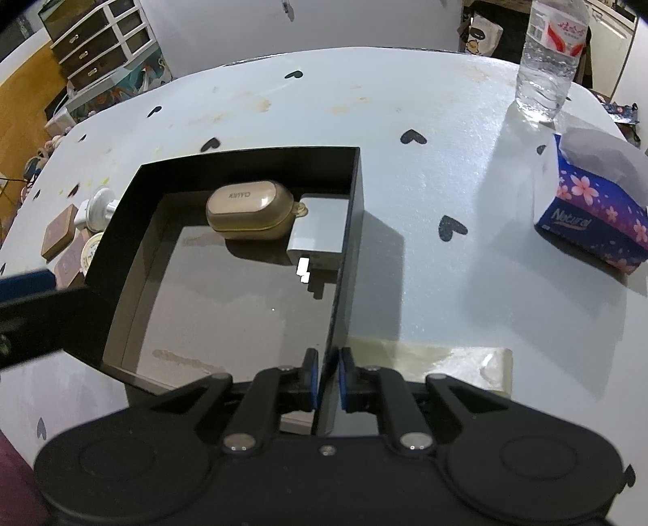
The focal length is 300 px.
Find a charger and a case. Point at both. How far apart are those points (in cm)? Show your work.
Charger: pixel (319, 239), depth ≈ 20.1 cm
Case: pixel (251, 211), depth ≈ 20.1 cm
Offset in the image plane ≈ 5.2 cm
Depth offset = 20.1 − 20.1 = 0.0 cm
Distance = √(offset in the image plane² + depth offset²) = √(5.2² + 0.0²) = 5.2 cm
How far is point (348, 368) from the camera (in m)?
0.104
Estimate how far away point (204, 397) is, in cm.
7.2
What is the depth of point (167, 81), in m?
0.894
